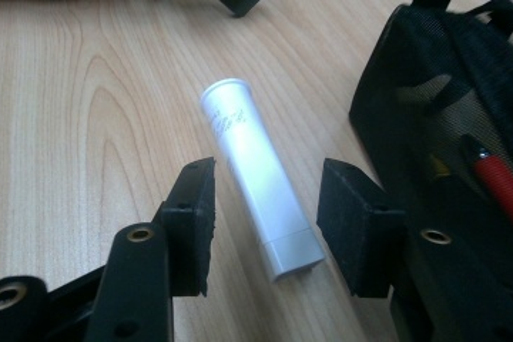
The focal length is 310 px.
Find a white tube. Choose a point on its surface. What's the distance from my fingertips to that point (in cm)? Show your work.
Where the fingertips would meet: at (261, 188), depth ≈ 11.2 cm
White tube: at (291, 250), depth ≈ 11.0 cm
Forward = object depth - fingertip depth = 11.0 - 11.2 = -0.2 cm
Right of the fingertips ≈ 1.0 cm
Down from the fingertips ≈ 2.2 cm
Distance = sqrt(forward^2 + right^2 + down^2) = sqrt((-0.2)^2 + 1.0^2 + 2.2^2) = 2.4 cm
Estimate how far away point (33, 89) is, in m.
0.173
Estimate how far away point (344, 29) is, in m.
0.211
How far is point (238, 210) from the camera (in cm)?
13.9
